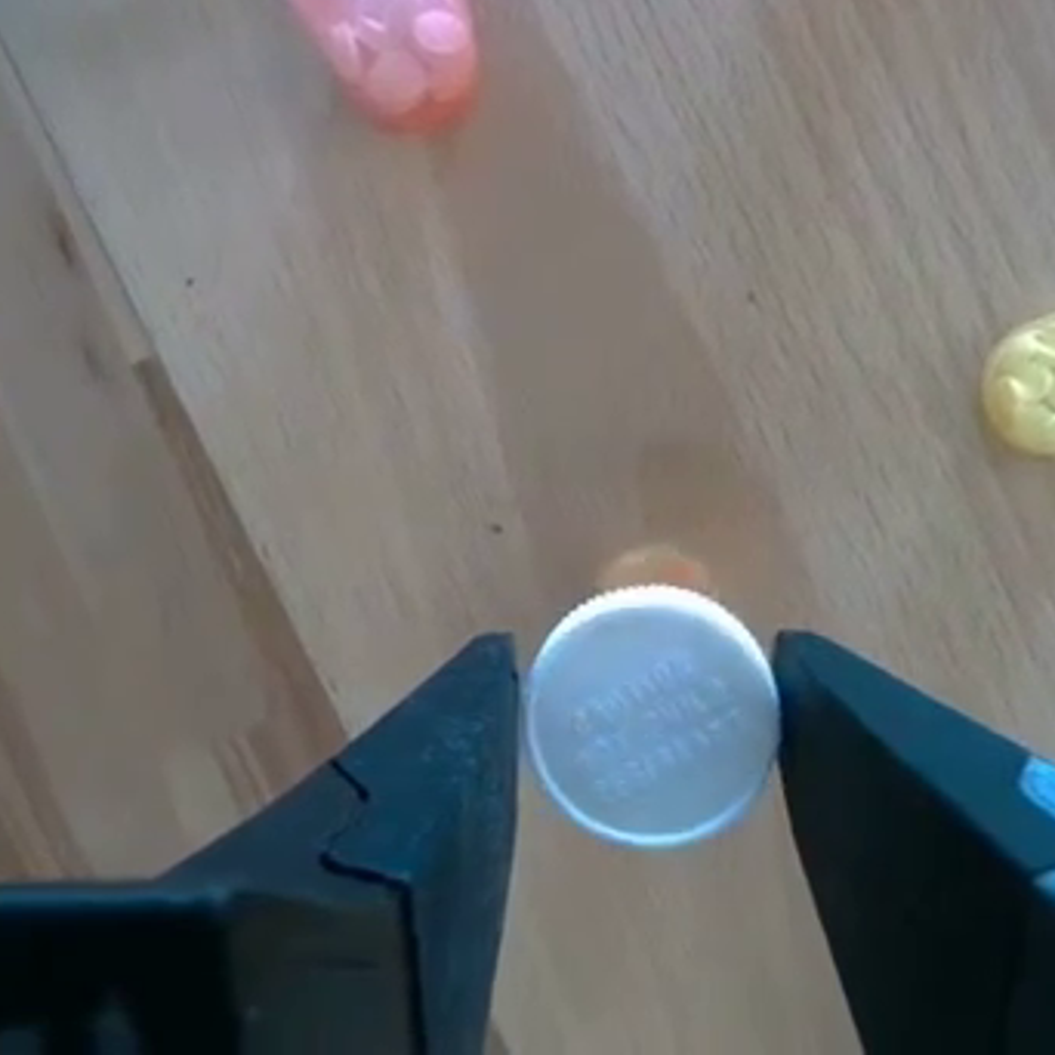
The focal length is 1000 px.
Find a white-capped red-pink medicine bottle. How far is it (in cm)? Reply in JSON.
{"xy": [646, 720], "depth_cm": 9.8}
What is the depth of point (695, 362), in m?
0.16
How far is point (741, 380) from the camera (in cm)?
16.5
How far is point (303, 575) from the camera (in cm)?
16.3
